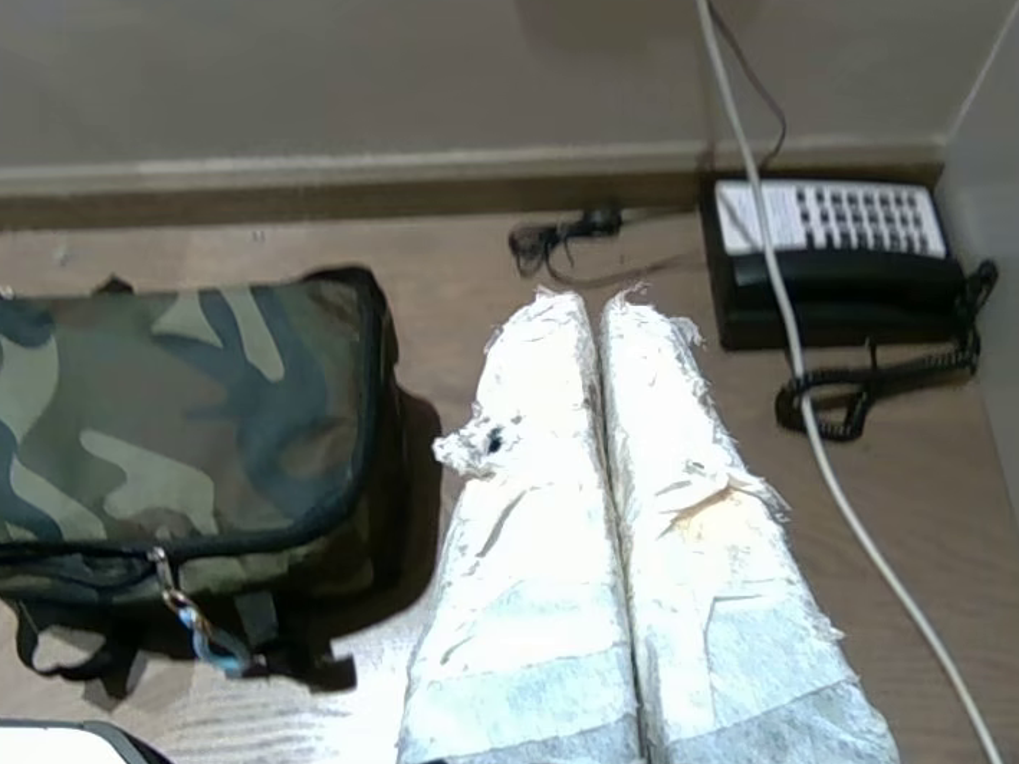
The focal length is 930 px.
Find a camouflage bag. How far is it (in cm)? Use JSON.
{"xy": [154, 478], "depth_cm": 61.1}
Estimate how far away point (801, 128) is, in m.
0.835
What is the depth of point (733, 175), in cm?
86.6
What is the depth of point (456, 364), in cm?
84.5
